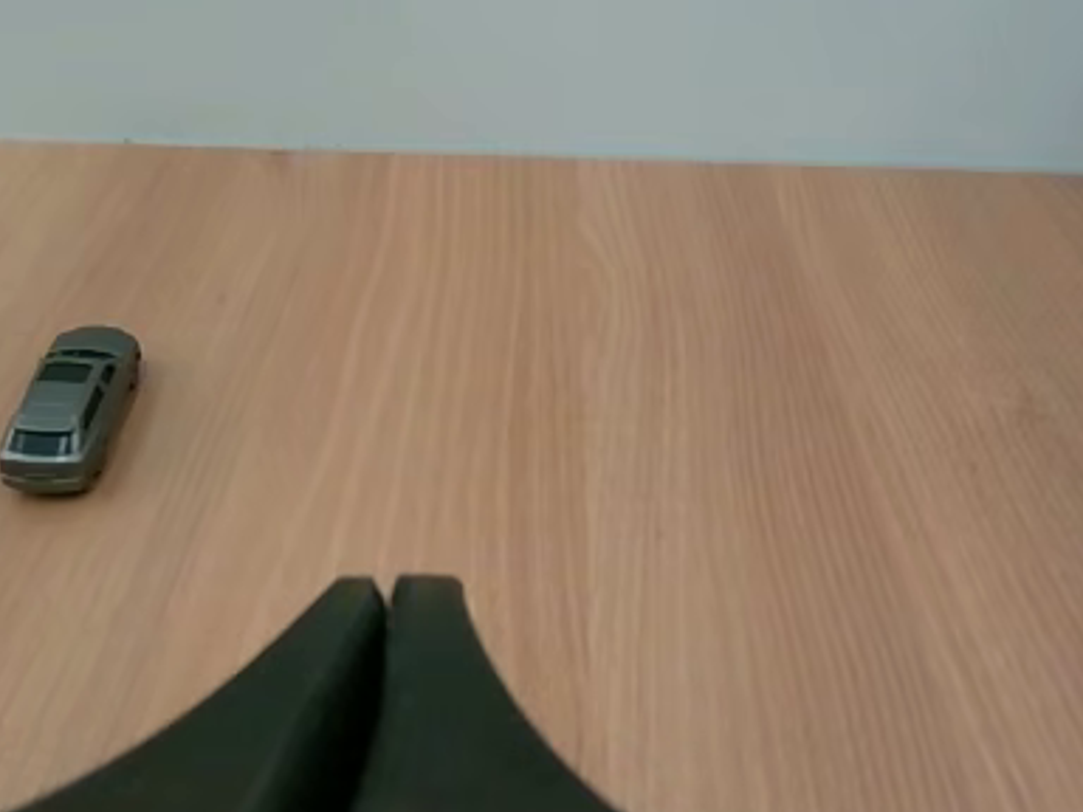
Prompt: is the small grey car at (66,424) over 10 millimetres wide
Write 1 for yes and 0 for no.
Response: 1

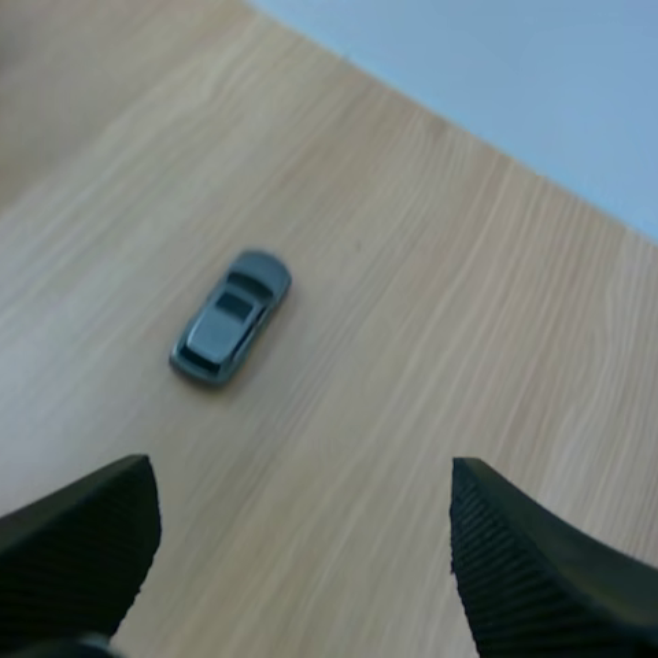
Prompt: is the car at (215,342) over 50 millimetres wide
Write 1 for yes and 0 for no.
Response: 0

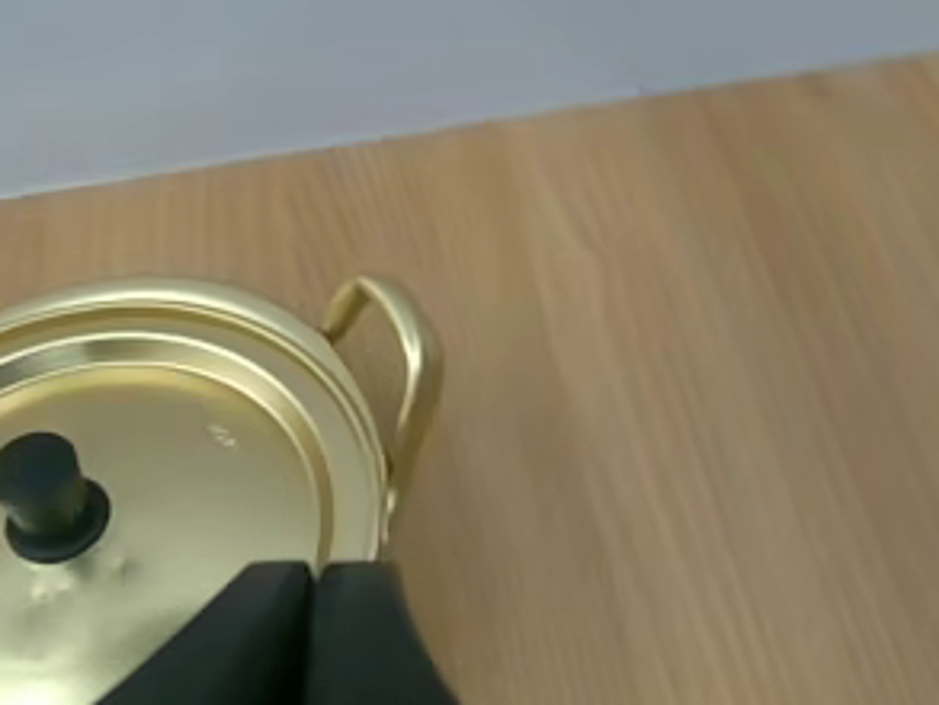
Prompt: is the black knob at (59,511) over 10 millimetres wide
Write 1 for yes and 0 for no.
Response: 1

